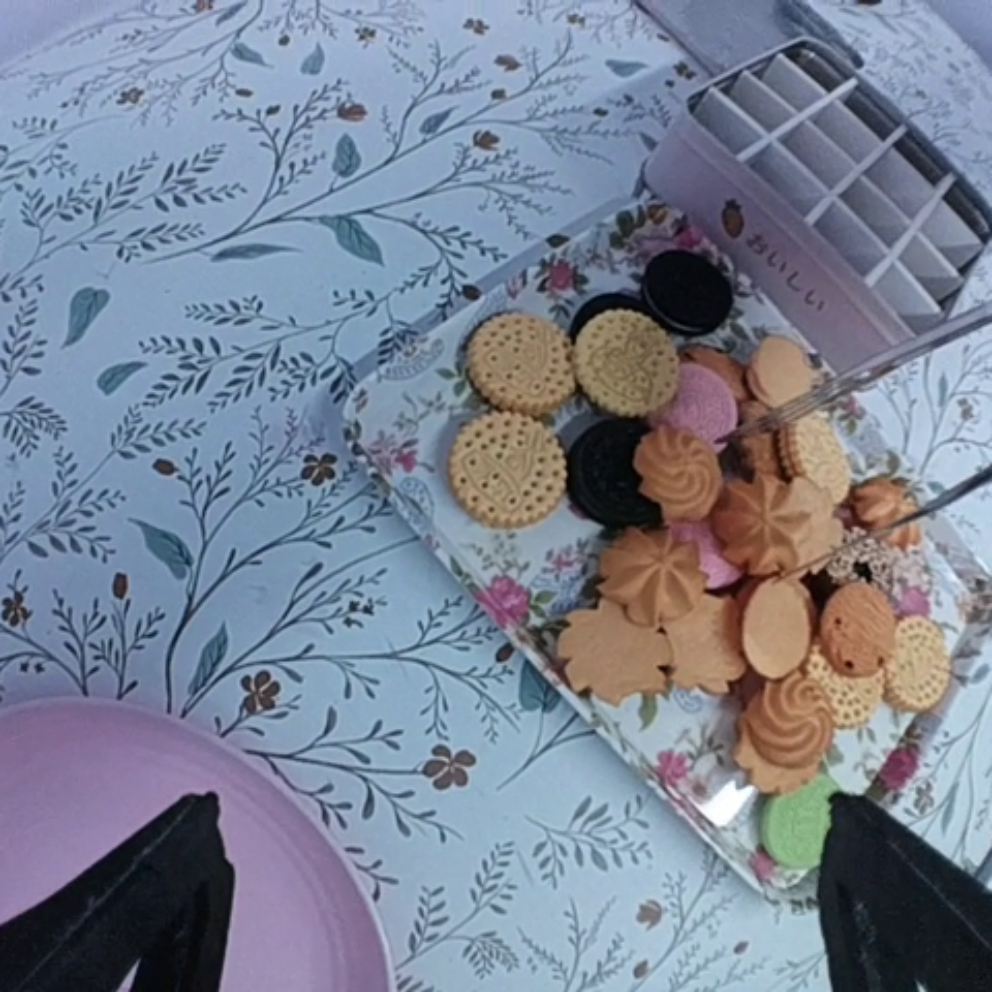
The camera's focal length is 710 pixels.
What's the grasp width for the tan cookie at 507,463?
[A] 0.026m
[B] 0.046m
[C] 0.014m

B

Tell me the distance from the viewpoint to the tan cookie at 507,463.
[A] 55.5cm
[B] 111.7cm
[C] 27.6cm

C

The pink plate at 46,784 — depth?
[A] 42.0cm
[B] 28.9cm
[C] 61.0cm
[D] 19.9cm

D

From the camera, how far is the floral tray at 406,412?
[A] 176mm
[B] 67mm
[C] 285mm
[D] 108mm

C

